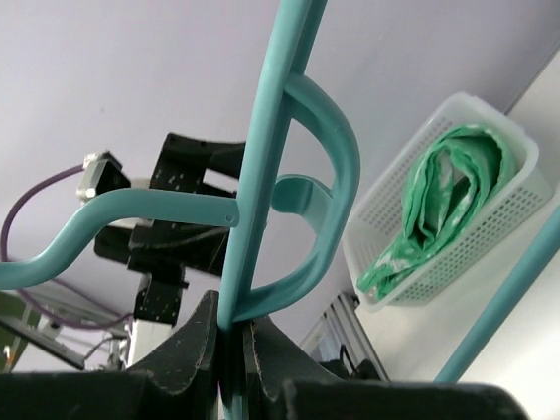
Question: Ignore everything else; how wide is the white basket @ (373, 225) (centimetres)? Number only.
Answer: 34.6

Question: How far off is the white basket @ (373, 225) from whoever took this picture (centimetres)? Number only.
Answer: 83.3

